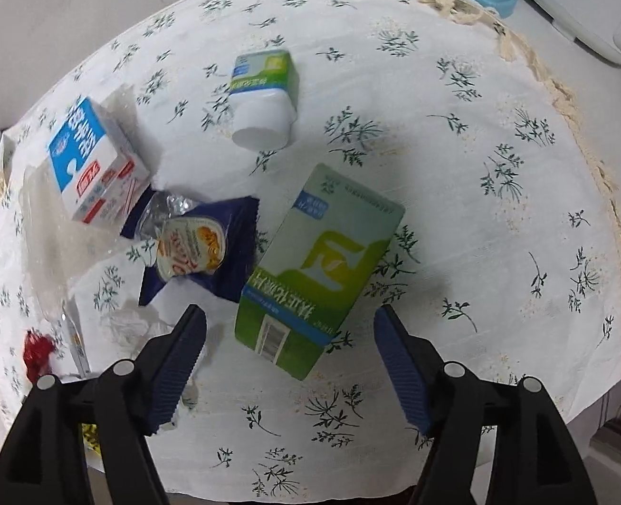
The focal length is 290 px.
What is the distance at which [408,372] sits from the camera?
8.0 centimetres

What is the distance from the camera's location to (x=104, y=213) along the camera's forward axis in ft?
0.616

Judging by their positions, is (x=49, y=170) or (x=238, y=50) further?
(x=49, y=170)

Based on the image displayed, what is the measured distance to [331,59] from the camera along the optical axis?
19.7 cm

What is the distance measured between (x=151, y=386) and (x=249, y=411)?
12.5cm

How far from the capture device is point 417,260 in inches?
6.65

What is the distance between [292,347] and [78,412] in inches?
3.30

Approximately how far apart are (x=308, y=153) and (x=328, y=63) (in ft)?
0.278

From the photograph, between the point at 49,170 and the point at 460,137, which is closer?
the point at 460,137

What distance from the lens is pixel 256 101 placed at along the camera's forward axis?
159 mm

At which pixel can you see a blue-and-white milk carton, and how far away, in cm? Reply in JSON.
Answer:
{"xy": [95, 164], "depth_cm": 16.4}

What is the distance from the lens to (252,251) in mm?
184

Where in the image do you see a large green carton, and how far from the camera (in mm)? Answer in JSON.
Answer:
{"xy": [324, 269], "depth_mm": 110}

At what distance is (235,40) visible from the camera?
0.219 meters

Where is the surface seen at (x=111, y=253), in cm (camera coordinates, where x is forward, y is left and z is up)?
(20.4, 16.5, -0.3)

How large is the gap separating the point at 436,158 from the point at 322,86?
0.325ft

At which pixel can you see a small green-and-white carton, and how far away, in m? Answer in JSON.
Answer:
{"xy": [266, 98], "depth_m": 0.159}

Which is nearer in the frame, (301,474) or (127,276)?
(301,474)

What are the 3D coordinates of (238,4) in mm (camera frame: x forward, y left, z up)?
(229, 75, 271)

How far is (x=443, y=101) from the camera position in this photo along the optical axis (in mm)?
178

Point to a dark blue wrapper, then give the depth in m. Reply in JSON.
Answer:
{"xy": [200, 250], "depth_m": 0.165}
